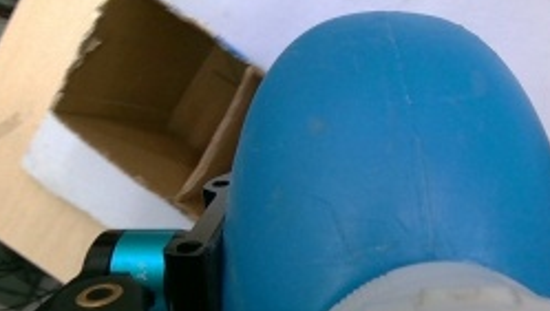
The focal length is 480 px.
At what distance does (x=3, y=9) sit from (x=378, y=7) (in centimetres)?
135.1

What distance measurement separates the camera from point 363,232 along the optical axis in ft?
0.234

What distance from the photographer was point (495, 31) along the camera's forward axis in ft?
1.346

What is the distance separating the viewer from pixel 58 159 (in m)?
0.521

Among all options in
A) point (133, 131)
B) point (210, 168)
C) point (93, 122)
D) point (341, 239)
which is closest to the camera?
point (341, 239)

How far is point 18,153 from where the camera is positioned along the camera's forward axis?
0.552 metres

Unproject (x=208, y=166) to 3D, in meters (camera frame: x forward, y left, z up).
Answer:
(0.303, 0.039, -0.007)

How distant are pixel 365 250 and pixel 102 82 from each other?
0.322m

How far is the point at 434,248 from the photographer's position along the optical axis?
6.8cm

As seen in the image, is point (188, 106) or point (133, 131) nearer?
point (133, 131)

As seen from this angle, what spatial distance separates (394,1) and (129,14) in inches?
8.88

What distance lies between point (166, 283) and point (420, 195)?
47 mm

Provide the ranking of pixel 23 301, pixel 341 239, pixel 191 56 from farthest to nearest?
pixel 23 301 → pixel 191 56 → pixel 341 239

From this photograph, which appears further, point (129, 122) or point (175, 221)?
point (175, 221)

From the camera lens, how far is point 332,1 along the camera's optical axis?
17.53 inches

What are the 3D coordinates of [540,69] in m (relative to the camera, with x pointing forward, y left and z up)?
(0.402, -0.234, 0.077)

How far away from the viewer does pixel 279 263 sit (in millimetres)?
75

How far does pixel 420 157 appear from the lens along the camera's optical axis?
0.074m

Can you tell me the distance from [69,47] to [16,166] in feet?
0.465

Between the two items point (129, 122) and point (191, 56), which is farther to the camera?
point (191, 56)

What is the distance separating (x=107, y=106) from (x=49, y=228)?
0.240 metres

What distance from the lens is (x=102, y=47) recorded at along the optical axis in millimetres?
337

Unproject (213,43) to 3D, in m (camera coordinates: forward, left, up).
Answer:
(0.470, 0.055, 0.104)
